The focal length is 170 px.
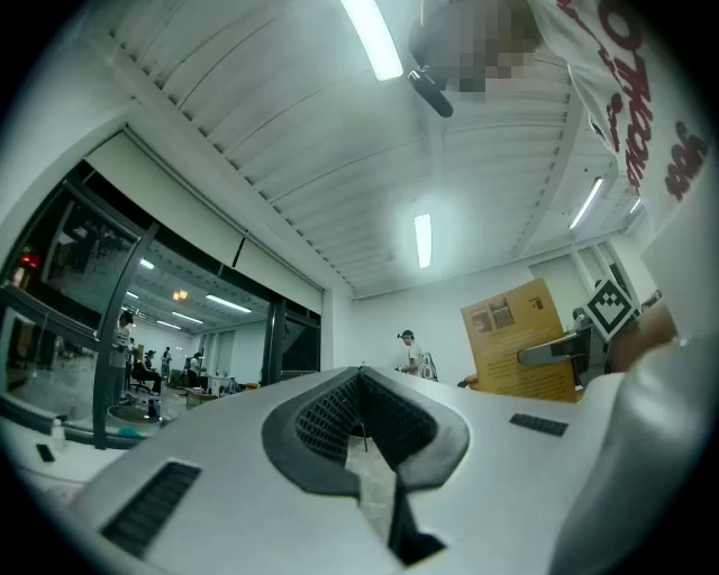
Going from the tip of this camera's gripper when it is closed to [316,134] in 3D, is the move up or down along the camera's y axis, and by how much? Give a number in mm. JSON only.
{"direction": "up", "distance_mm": 1444}

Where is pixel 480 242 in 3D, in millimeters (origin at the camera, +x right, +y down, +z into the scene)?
(2284, -782, 2690)

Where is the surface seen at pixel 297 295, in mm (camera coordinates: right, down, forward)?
(-922, 183, 2541)

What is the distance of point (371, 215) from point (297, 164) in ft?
3.66

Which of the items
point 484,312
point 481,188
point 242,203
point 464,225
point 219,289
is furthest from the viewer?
point 219,289

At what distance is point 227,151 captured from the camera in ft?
3.93

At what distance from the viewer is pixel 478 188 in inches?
69.88

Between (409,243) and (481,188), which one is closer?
(481,188)

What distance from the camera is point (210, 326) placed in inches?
192.74

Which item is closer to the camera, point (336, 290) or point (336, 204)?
point (336, 204)

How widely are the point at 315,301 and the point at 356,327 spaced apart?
140.6 centimetres

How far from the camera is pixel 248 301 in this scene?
432.0 centimetres

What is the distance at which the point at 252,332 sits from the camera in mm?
5056

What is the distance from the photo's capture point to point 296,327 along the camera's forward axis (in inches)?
97.82

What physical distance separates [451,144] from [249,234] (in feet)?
8.18

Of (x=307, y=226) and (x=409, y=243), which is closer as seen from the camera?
(x=307, y=226)

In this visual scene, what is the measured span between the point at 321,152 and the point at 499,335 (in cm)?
191.7

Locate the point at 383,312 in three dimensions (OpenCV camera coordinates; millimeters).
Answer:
(623, 665, 3868)

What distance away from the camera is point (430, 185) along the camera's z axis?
1796 mm

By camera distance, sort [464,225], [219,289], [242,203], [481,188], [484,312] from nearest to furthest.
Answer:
[484,312] < [242,203] < [481,188] < [464,225] < [219,289]

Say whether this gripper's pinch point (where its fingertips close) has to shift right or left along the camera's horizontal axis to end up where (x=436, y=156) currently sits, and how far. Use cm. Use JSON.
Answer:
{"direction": "right", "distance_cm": 83.9}

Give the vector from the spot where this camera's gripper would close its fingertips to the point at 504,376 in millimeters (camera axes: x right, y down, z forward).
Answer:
(223, 92, 85)

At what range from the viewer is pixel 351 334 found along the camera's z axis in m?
3.58

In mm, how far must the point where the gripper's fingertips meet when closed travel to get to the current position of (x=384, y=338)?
3728

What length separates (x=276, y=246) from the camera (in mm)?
2146

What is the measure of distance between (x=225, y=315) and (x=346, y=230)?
17.113 feet

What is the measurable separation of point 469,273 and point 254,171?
431.7 cm
